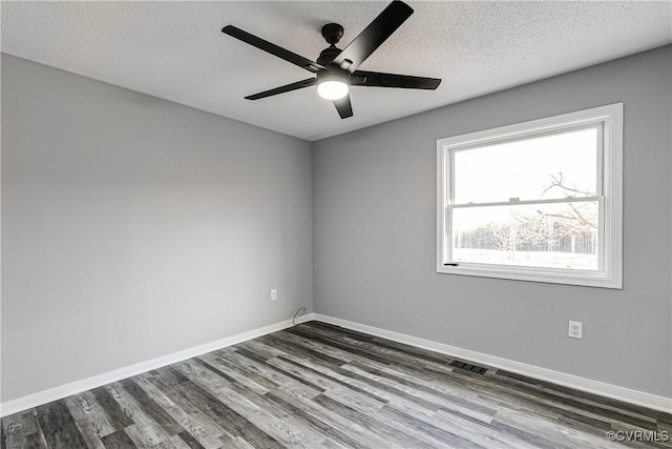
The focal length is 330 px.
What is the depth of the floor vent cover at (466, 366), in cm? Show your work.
Opposite edges: (450, 362), (486, 372)
Real span ≈ 33.5 cm
Apparent span = √((486 - 450)² + (372 - 362)²) = 37 px
Distance = focal length · real span / apparent span = 330 · 33.5 / 37 = 298.8 cm
